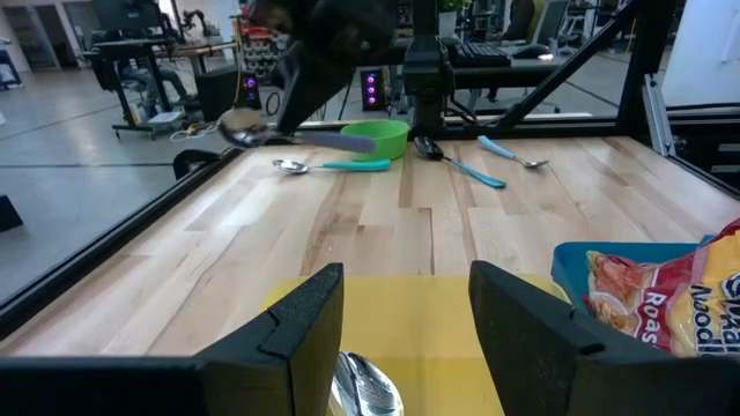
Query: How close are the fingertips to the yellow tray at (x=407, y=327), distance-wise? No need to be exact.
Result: 7 in
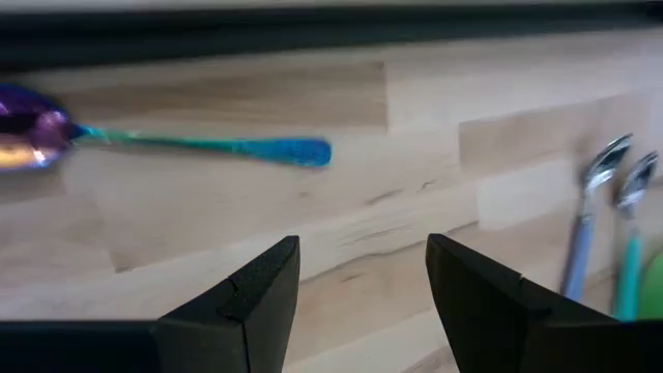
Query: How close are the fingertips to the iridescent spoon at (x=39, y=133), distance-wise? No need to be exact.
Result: 5 in
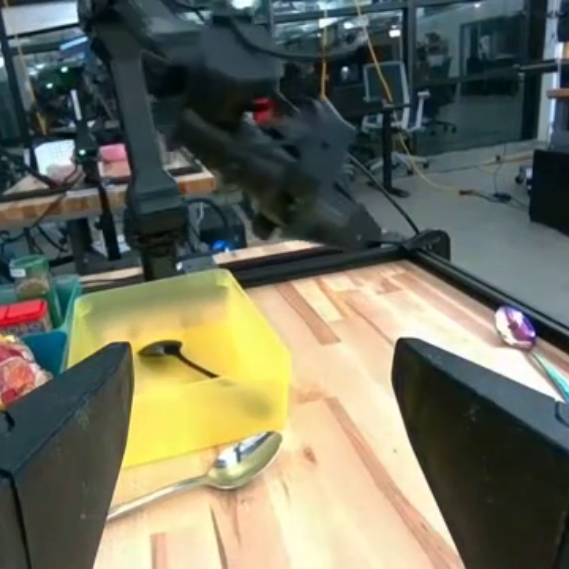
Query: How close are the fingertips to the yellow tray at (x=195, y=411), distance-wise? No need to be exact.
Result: 12 in
